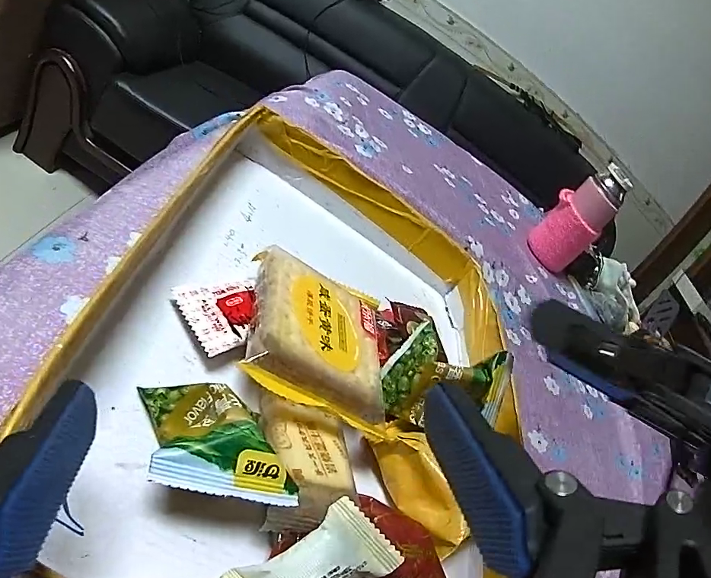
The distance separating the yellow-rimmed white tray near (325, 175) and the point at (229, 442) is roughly 24.1cm.
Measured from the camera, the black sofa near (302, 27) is 135.0cm away.
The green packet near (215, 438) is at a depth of 14.0cm.
